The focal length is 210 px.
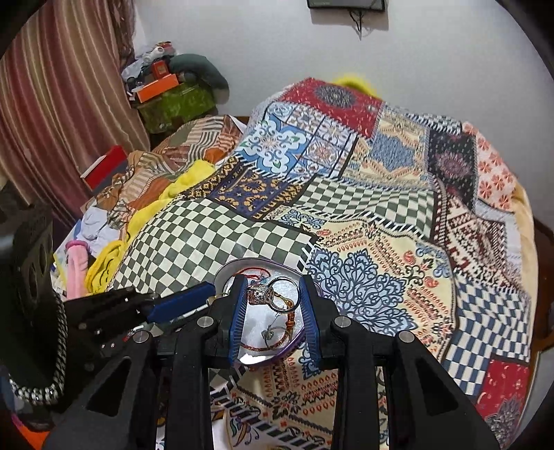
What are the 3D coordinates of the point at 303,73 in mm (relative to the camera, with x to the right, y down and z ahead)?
(201, -943, 1039)

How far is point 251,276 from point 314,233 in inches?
3.44

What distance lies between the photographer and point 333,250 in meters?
0.214

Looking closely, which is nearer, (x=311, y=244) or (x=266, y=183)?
(x=311, y=244)

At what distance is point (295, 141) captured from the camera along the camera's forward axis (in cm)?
40.6

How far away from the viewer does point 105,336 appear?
0.099 m

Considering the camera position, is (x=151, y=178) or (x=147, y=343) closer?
(x=147, y=343)

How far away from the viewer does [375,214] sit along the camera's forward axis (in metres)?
0.243

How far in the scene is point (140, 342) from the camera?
2.38 inches

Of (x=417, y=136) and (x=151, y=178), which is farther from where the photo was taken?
(x=151, y=178)

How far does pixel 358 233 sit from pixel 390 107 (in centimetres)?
46.0

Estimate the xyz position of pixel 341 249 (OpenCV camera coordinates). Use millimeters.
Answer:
(74, 21, 213)

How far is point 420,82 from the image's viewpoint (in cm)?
72.4

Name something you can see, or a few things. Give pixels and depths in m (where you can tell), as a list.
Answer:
- red cord (256, 346)
- striped curtain (52, 104)
- red box (104, 166): 0.832 m
- silver ring (260, 294)
- patchwork spread (381, 262): 0.205 m

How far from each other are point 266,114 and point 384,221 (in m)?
0.345

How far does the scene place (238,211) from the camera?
0.283m

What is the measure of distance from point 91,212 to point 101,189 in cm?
29.6

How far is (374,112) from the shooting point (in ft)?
1.453
